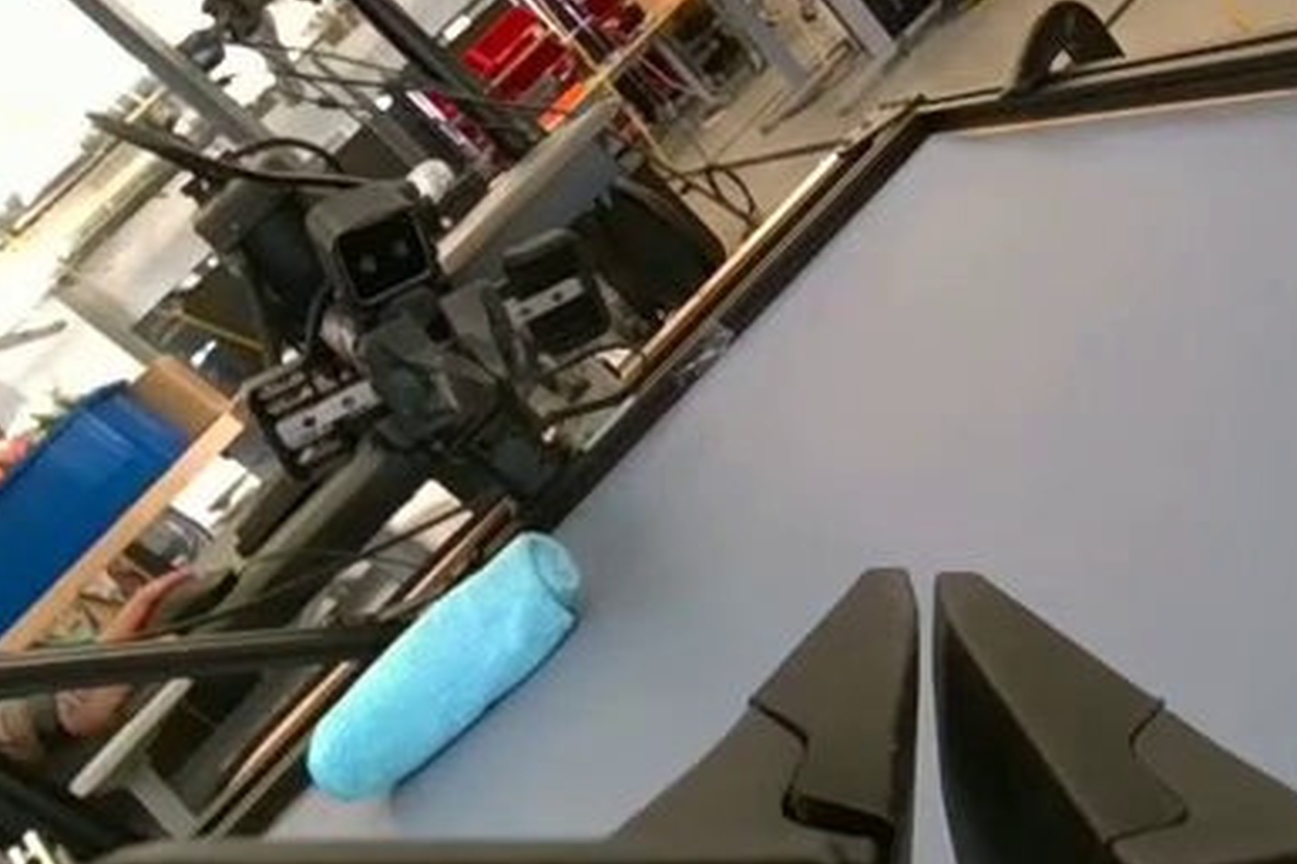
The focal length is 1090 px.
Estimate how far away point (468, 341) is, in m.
0.598
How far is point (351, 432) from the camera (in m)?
0.564
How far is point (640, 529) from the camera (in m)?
0.662
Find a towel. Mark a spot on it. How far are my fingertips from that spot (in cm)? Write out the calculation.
Where the fingertips would meet: at (916, 617), depth ≈ 10.9 cm
Towel: at (482, 640), depth ≈ 59.7 cm
Forward = object depth − fingertip depth = 59.7 − 10.9 = 48.8 cm
Right of the fingertips ≈ -19.1 cm
Down from the fingertips ≈ 9.6 cm
Distance = √(forward² + right² + down²) = √(48.8² + (-19.1)² + 9.6²) = 53.3 cm
